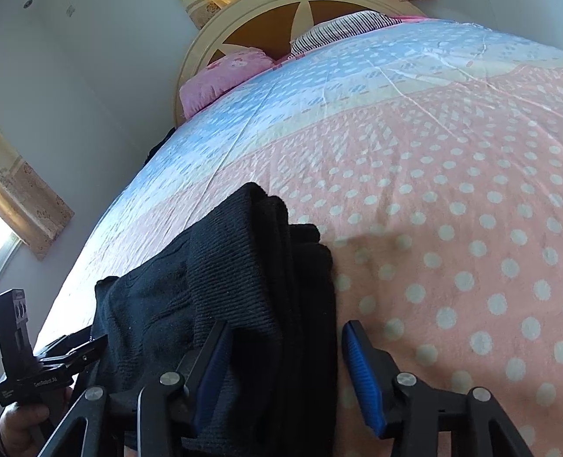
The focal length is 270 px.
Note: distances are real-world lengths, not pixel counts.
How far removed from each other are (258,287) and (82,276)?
673mm

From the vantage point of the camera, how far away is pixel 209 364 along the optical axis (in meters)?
0.081

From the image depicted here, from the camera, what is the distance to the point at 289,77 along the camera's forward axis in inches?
30.42

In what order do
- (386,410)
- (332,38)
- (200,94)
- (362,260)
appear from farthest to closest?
(200,94) → (332,38) → (362,260) → (386,410)

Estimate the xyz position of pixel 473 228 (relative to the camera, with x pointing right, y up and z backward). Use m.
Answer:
(0.100, 0.003, -0.115)

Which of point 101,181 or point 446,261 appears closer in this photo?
point 446,261

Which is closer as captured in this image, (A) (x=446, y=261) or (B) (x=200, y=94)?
(A) (x=446, y=261)

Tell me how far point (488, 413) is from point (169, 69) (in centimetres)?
225.0

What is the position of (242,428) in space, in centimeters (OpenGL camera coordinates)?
(-1.6, -7.9, -8.5)

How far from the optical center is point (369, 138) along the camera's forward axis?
9.52 inches

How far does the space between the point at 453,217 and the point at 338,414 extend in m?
0.117

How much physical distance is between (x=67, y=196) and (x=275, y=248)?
1960 mm

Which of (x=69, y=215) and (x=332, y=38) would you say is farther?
(x=69, y=215)

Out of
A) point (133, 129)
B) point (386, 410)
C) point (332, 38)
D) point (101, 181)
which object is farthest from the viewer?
point (133, 129)

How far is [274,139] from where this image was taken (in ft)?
1.285

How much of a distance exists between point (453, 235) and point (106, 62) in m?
2.550

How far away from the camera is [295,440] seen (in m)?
0.085

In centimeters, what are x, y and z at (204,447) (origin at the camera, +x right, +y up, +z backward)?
(-3.4, -9.4, -8.4)

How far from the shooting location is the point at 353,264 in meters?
0.142

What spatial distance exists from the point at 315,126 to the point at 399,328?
304mm

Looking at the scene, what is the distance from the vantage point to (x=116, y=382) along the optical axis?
0.535ft

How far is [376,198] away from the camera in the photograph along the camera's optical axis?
0.170 metres

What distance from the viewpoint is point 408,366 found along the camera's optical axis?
0.301 feet
